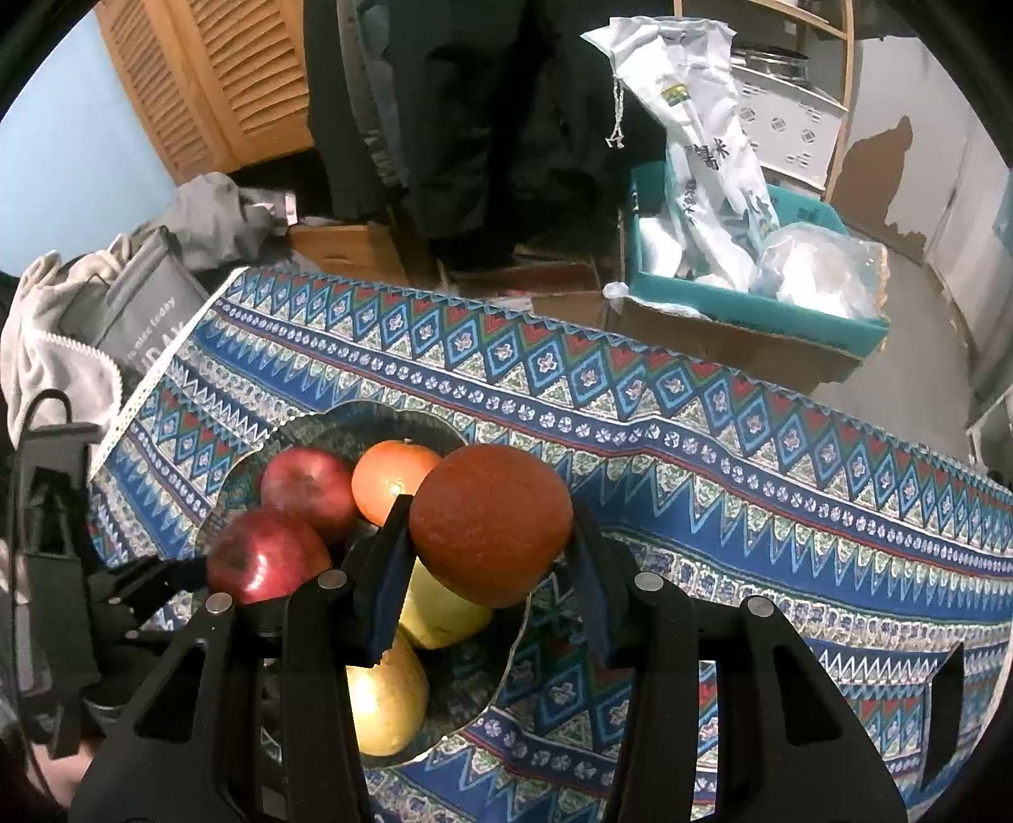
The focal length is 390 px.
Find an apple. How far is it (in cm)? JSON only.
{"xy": [265, 552], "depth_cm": 14.9}
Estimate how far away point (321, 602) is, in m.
0.067
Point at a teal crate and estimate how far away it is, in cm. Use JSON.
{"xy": [758, 313], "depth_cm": 33.3}
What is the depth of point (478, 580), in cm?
9.1
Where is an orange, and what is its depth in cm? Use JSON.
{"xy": [490, 518], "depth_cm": 9.1}
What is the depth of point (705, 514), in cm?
20.7
